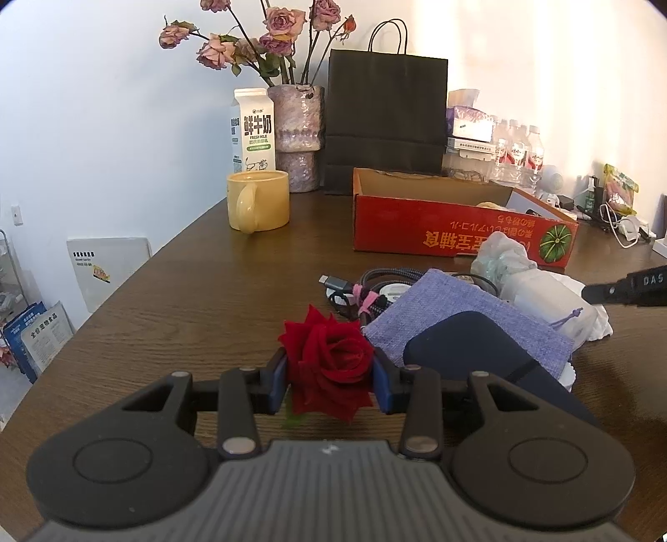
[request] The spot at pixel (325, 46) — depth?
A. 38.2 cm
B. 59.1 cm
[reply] B
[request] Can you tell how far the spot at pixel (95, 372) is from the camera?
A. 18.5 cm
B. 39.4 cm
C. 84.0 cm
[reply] A
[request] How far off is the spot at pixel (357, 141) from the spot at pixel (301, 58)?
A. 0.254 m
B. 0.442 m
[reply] A
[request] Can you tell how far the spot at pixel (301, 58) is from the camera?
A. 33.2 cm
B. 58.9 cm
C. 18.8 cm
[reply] B
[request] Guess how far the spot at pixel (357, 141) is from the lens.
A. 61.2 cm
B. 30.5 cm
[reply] A
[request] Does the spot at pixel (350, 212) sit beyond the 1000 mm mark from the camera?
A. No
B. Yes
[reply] A
